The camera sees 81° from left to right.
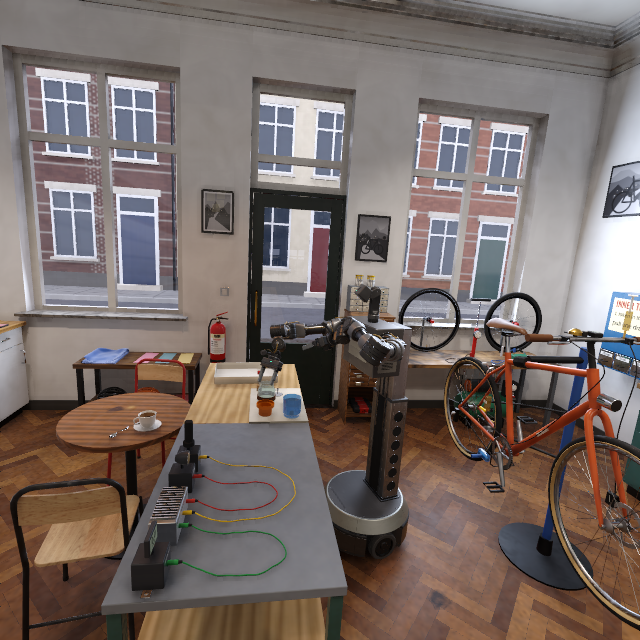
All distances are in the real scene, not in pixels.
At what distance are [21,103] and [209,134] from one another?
1.619m

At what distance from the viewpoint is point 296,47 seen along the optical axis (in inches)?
133.26

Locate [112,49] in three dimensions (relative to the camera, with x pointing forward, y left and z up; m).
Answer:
(3.192, 1.760, 2.294)

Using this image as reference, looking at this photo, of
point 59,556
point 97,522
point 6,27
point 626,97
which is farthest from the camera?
point 626,97

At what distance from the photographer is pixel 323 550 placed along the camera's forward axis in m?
1.131

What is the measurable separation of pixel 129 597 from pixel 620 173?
4848mm

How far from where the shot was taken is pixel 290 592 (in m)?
0.993

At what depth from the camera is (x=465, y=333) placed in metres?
4.198

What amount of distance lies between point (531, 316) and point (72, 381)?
184.98 inches

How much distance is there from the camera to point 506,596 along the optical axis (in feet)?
6.520

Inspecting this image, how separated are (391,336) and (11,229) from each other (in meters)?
3.544

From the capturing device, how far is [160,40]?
322.7 centimetres

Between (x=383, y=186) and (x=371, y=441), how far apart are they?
251.7cm

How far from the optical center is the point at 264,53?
3.359m

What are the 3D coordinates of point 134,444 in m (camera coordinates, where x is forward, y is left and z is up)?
(1.846, 0.910, -0.611)

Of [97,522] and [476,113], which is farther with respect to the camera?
[476,113]

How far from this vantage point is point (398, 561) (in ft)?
7.110

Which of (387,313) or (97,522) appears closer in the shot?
(97,522)

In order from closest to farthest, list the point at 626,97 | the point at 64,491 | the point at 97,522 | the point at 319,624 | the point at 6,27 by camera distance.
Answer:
the point at 319,624 < the point at 97,522 < the point at 64,491 < the point at 6,27 < the point at 626,97

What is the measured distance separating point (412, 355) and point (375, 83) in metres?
2.627

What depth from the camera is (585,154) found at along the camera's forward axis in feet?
13.031

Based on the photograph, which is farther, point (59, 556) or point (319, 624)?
point (59, 556)

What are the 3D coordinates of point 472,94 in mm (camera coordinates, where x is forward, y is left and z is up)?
(3684, -1493, 2207)
